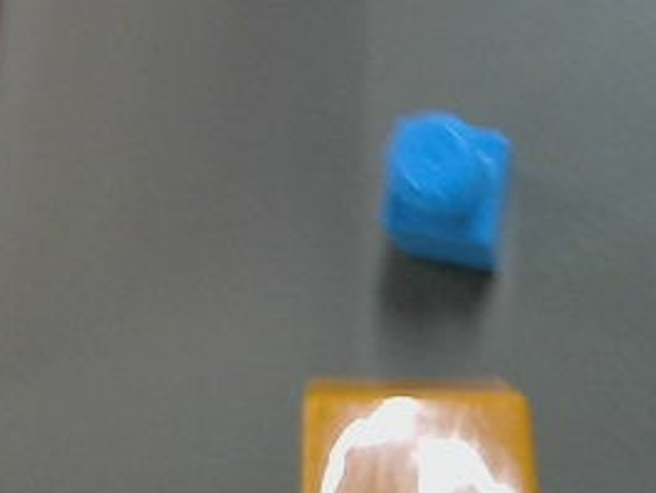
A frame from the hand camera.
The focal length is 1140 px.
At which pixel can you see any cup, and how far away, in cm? Cup not found.
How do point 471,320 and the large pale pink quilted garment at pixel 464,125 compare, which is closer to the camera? Not in frame.
